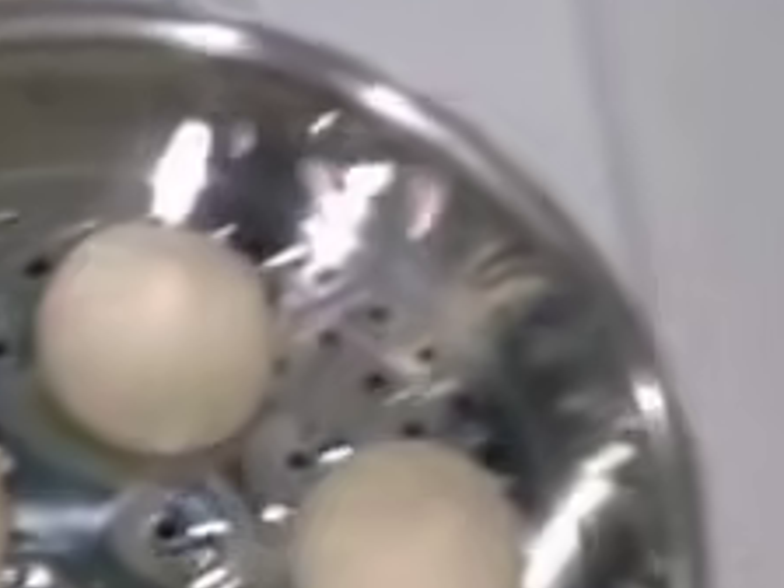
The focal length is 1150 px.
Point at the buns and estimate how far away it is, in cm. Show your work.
Location: (152, 330)
Endpoints: (36, 318), (270, 361)
Apparent size = √((270 - 36)² + (361 - 318)²) = 238 px
True size ≈ 7.3 cm
Distance from the camera = focal length · true size / apparent size = 1150 · 7.3 / 238 = 35.3 cm
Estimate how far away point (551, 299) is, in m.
0.38
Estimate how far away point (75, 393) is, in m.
0.35
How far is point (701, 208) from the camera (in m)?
0.67
